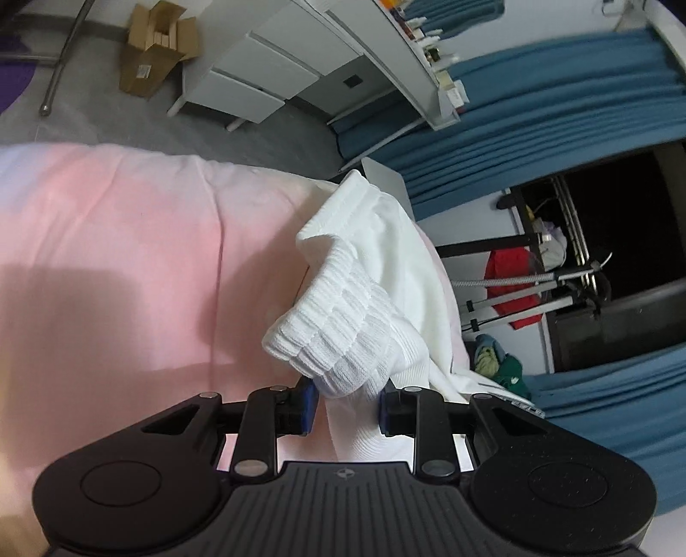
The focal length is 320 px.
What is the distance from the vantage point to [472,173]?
64.01 inches

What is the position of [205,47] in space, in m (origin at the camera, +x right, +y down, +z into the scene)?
(-0.466, -0.865, 0.772)

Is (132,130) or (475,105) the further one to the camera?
(475,105)

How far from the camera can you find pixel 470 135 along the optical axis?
5.133 feet

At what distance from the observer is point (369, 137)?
1.832 meters

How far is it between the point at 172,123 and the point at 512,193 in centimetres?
175.9

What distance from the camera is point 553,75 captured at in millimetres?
1246

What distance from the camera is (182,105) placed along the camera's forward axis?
910 millimetres

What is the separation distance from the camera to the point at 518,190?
63.15 inches

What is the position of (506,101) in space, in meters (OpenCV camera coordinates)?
(0.966, -1.154, 1.429)

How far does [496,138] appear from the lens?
4.966 feet

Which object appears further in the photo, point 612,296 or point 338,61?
point 612,296

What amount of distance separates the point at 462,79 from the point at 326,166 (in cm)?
102.5

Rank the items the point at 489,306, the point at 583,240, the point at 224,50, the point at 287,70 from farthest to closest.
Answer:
the point at 583,240 → the point at 489,306 → the point at 287,70 → the point at 224,50

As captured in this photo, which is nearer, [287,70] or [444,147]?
[287,70]

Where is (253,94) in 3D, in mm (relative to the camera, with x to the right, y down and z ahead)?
(-323, -751, 975)

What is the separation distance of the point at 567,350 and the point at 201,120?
2340 mm

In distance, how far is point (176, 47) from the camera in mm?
714

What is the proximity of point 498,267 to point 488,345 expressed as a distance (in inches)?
17.80

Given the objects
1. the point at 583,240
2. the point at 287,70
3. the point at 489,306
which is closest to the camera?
the point at 287,70

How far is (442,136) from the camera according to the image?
5.399ft

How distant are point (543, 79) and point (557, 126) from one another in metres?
0.323

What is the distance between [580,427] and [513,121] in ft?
6.025
